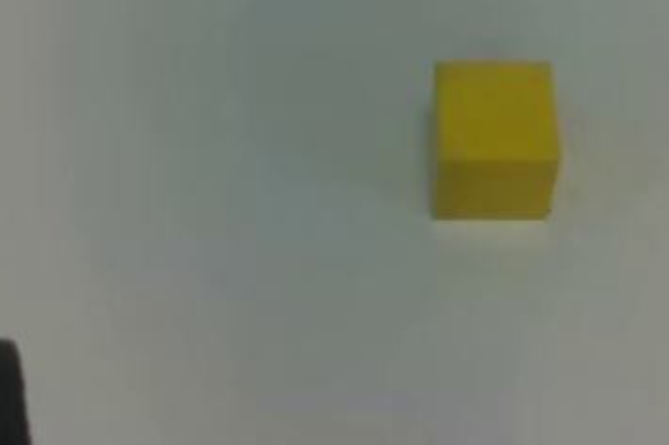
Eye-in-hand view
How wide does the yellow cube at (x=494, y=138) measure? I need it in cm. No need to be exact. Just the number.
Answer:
4
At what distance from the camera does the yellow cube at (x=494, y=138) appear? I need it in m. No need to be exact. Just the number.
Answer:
0.36
